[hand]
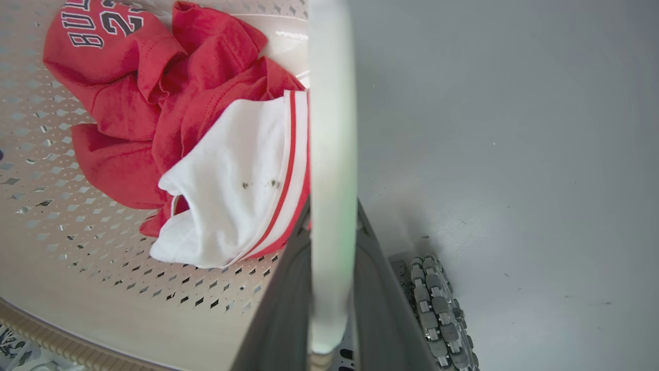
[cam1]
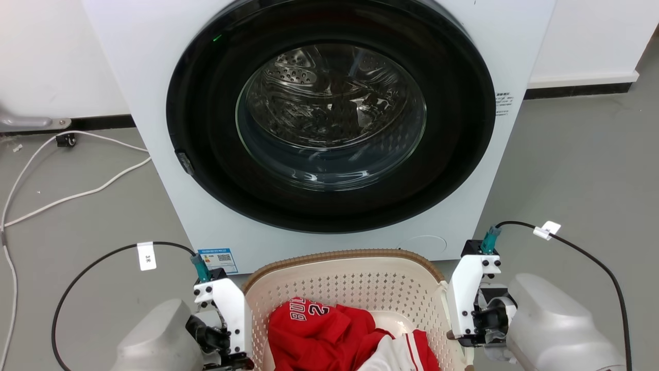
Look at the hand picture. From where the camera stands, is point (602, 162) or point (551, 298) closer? Point (602, 162).
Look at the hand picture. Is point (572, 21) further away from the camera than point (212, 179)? Yes.
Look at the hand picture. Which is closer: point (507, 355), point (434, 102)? Point (434, 102).
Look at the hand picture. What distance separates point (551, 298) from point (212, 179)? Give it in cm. 61.9 cm.
